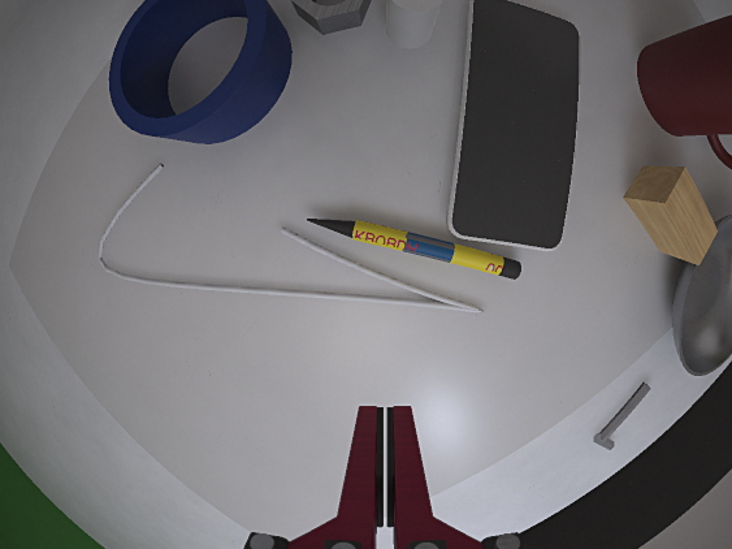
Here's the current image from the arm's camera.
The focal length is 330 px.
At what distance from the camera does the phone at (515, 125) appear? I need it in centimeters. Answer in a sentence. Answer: The distance from the camera to the phone at (515, 125) is 15.7 centimeters.
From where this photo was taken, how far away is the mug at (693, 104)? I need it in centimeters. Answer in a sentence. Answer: From the lens, the mug at (693, 104) is about 10.9 centimeters away.
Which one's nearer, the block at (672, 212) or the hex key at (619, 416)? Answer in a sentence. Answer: Between the hex key at (619, 416) and the block at (672, 212), the nearer to the camera turns out to be the block.
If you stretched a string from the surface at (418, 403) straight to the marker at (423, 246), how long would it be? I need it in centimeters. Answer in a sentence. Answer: The surface at (418, 403) and the marker at (423, 246) sit about 11.1 centimeters from each other.
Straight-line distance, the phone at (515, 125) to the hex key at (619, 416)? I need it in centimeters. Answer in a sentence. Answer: A straight line from the phone at (515, 125) to the hex key at (619, 416) would be 25.1 centimeters long.
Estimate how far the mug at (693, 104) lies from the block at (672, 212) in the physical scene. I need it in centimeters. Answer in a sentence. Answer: distance from the block at (672, 212) to the mug at (693, 104) is roughly 7.2 centimeters
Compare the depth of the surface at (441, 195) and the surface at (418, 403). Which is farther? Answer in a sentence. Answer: Measured from the camera, the farther of the surface at (441, 195) and the surface at (418, 403) is the surface at (418, 403).
